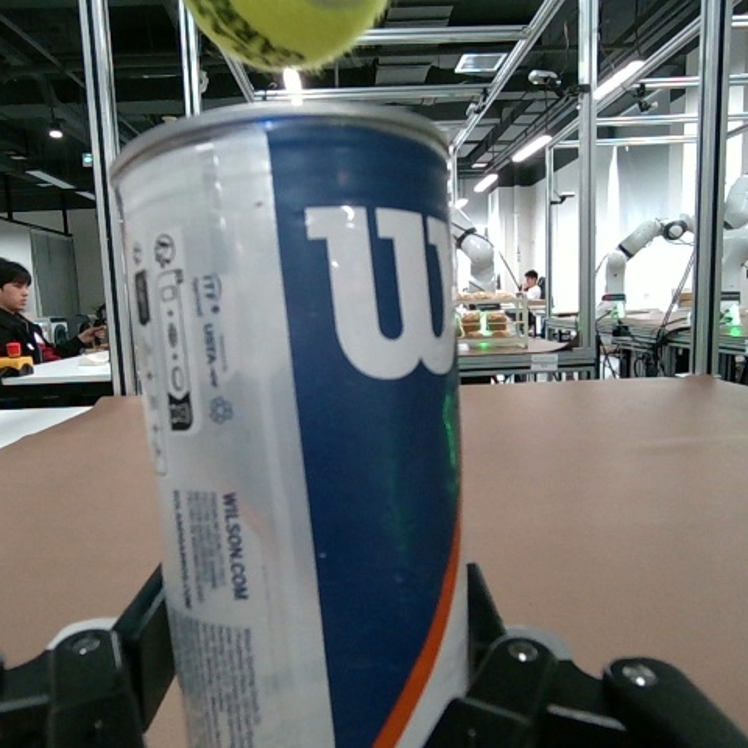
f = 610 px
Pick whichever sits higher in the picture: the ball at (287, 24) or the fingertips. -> The ball at (287, 24) is higher in the picture.
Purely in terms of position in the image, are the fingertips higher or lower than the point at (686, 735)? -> In the image, the fingertips appear higher than the point at (686, 735).
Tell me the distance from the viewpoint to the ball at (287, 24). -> Maybe 0.158 m.
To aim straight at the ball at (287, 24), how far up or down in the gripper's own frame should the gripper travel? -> About 0.156 m up.
